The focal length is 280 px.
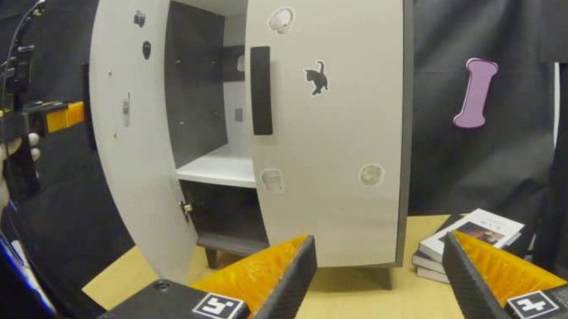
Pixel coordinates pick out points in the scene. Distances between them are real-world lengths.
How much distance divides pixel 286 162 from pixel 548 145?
1.030 metres

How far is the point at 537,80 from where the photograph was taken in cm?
62.8

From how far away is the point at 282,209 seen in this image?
481 millimetres

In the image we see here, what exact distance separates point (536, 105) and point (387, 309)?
95.9 centimetres

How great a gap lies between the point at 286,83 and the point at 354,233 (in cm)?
32.2

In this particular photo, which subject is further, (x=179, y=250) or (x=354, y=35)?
(x=179, y=250)

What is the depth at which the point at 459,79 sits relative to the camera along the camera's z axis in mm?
754

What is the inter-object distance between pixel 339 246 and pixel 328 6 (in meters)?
0.479

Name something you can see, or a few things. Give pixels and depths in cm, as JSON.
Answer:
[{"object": "cabinet", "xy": [331, 76], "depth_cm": 38.5}]

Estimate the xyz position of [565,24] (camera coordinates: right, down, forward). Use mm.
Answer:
(870, -502, 399)

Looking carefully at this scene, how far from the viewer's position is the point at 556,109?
61.6 centimetres

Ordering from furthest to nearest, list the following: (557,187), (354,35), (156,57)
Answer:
(557,187)
(156,57)
(354,35)

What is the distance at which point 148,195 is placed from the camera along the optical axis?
499mm

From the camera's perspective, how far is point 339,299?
608 millimetres

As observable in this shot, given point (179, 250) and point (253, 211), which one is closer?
point (179, 250)

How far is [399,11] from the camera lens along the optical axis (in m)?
0.328

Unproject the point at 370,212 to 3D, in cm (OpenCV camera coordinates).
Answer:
(14.7, 11.0, 45.7)

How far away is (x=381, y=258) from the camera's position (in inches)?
19.49
